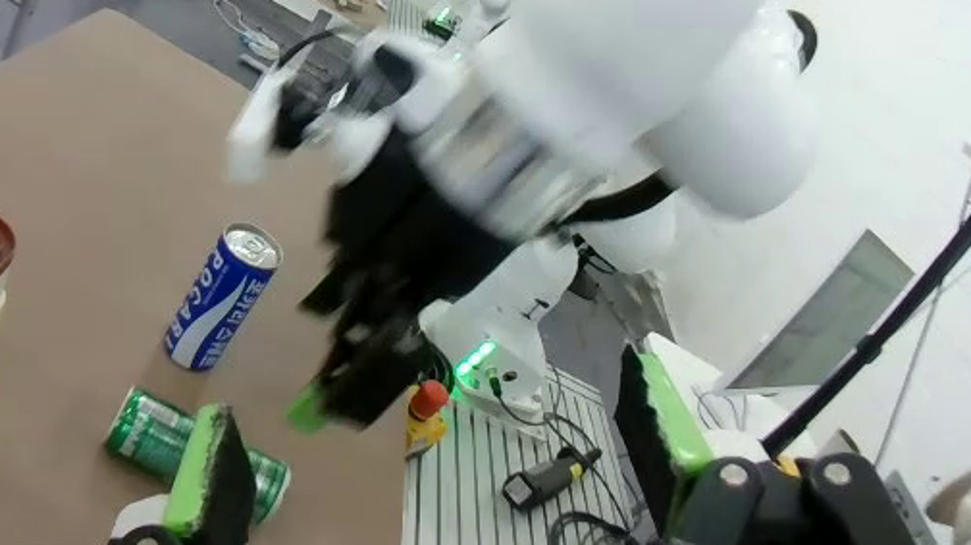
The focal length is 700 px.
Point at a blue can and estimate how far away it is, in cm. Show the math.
Location: (239, 268)
Edge pixels: (195, 282), (247, 312)
Span in pixels = sqrt((247 - 195)^2 + (312 - 282)^2) = 60 px
True span: about 4.8 cm
Depth = focal length * true span / span in pixels = 700 * 4.8 / 60 = 56.0 cm
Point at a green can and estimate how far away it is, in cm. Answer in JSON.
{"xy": [149, 432], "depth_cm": 44.4}
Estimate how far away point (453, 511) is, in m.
0.790
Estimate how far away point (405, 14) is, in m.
2.709
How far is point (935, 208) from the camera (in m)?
1.891
